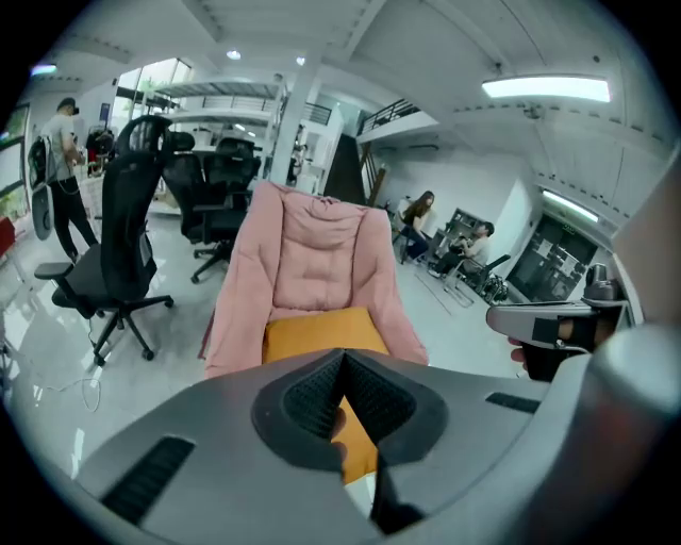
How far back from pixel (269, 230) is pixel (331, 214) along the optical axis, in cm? Approx. 13 cm.
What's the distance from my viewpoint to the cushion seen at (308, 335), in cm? Approx. 44 cm.
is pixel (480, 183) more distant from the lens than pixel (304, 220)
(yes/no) Yes.
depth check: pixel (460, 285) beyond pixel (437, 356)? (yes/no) Yes.
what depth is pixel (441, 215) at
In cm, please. Approx. 342 cm.
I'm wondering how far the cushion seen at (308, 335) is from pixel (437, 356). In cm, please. Approx. 129 cm.
